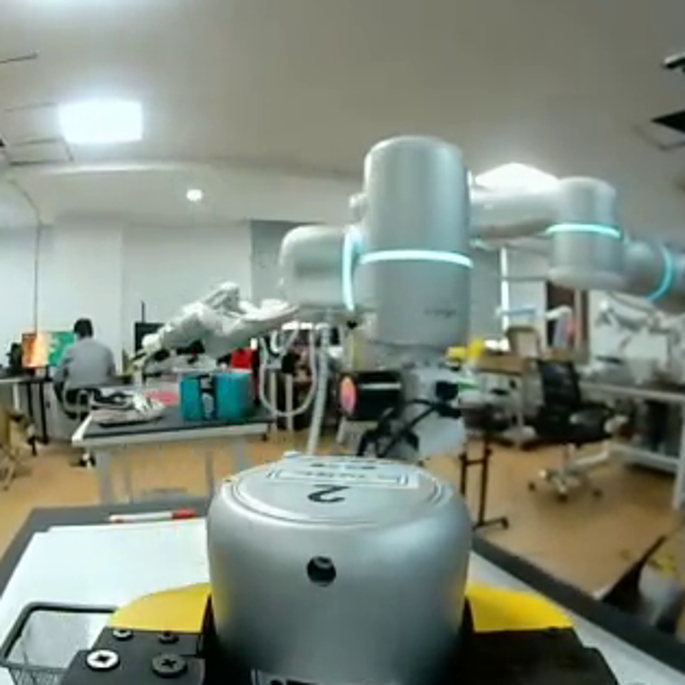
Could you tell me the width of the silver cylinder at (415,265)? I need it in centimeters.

9.1 cm

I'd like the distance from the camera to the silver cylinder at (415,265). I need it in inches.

14.3 in

